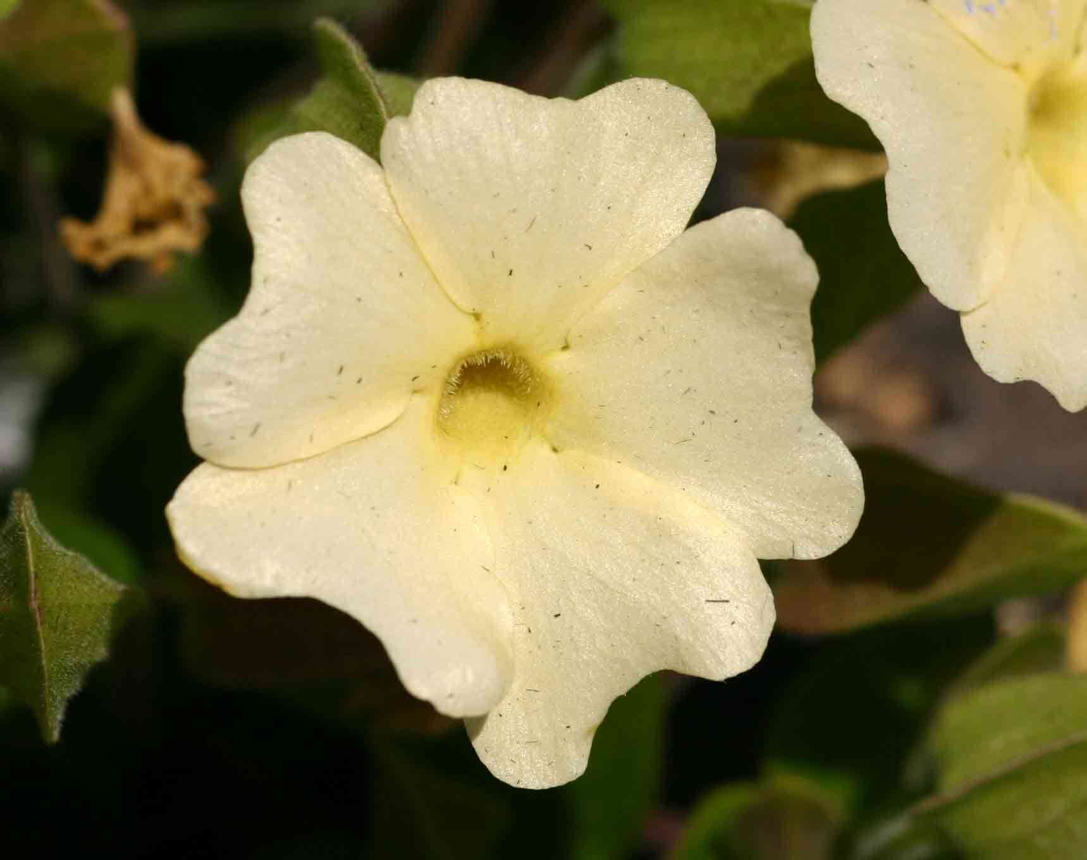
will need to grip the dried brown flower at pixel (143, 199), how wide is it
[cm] 1.1
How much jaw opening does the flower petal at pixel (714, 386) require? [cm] 2.1
